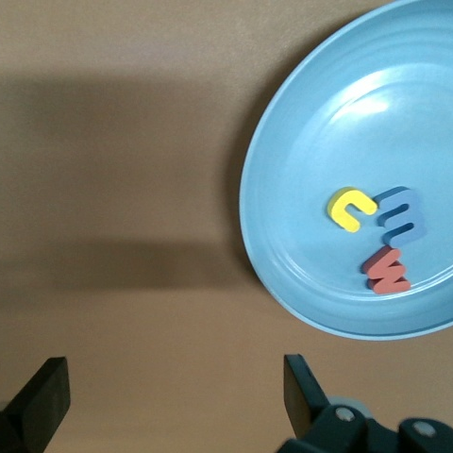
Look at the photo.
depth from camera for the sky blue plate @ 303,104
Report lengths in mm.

Roughly 192 mm.

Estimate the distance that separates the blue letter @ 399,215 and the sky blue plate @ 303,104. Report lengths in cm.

Roughly 9.2 cm.

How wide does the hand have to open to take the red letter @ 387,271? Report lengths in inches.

Roughly 0.9 in.

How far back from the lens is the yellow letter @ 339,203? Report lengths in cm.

Roughly 21.5 cm.

